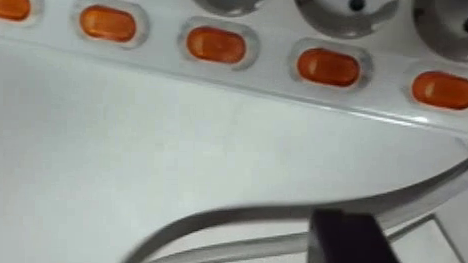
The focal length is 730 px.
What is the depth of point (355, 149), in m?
0.321
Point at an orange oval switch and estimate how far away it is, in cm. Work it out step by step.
Location: (328, 67)
Edges: (297, 59), (360, 75)
Apparent size = √((360 − 297)² + (75 − 59)²) = 65 px
Physical size ≈ 2.4 cm
Depth = focal length × physical size ÷ apparent size = 730 × 2.4 ÷ 65 = 27.0 cm
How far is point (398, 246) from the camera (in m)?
0.331
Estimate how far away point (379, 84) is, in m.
0.266
